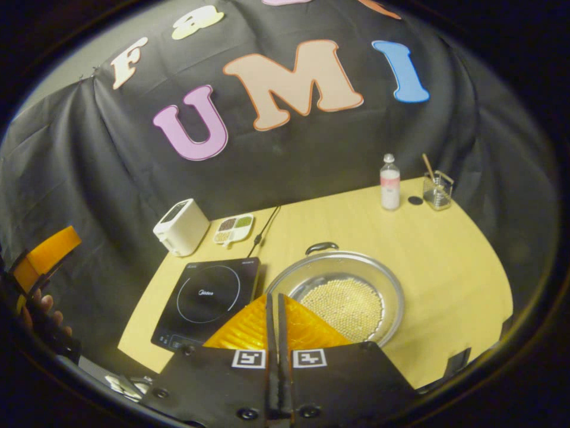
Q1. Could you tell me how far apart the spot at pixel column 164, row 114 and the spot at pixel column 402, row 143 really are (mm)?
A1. around 840 millimeters

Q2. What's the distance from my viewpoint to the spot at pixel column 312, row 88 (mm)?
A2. around 458 millimeters

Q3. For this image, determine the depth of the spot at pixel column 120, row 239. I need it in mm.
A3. around 630 millimeters

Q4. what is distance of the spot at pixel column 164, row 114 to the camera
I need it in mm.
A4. around 485 millimeters

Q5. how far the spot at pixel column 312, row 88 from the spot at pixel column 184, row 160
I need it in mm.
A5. around 523 millimeters

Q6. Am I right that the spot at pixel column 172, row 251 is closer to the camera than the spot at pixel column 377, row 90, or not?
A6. no

